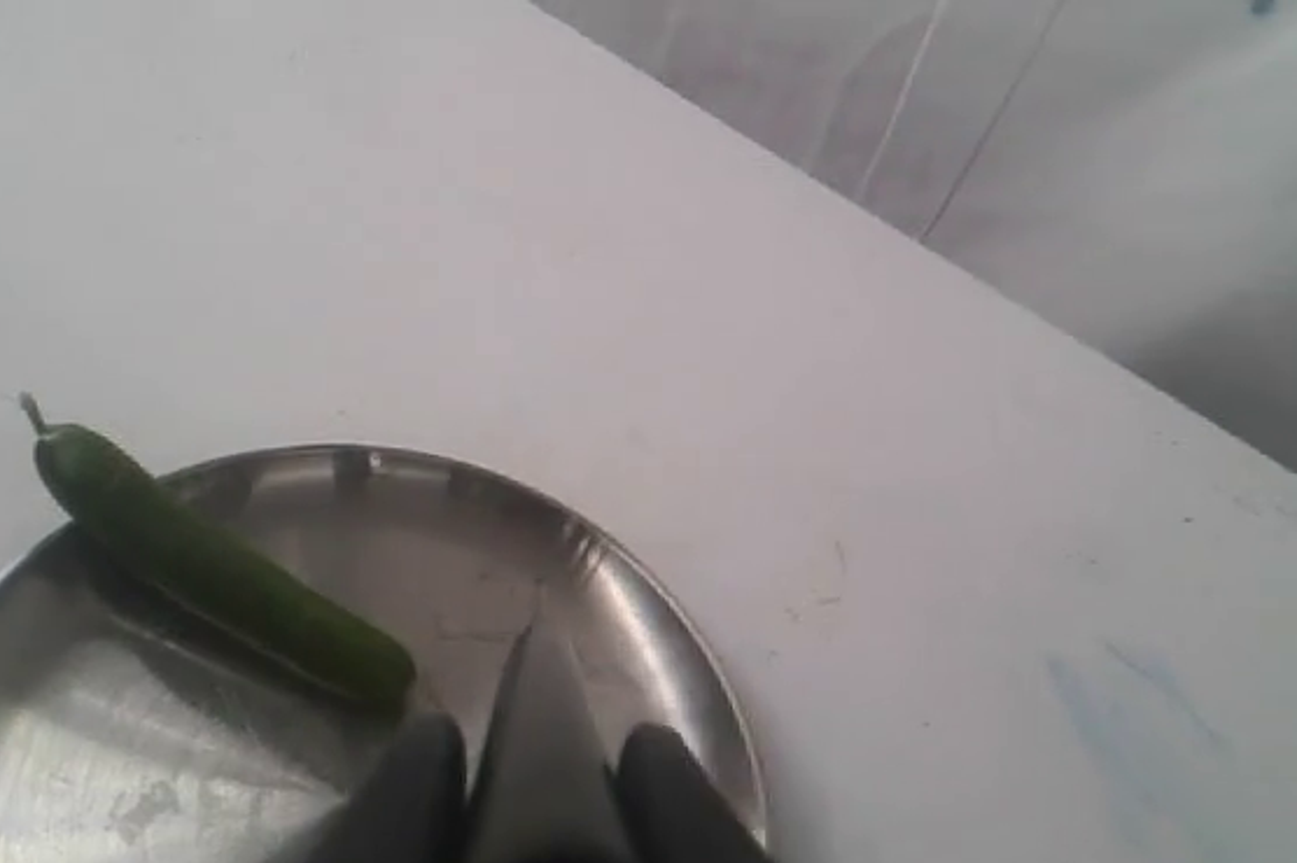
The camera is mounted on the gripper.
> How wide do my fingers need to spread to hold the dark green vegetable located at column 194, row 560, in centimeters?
2.7 cm.
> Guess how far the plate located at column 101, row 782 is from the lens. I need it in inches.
14.0 in.
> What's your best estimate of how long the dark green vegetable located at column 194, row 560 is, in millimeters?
148 mm.
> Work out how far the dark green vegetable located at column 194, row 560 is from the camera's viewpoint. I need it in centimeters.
37.0 cm.
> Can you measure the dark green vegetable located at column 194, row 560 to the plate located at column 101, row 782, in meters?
0.073 m.
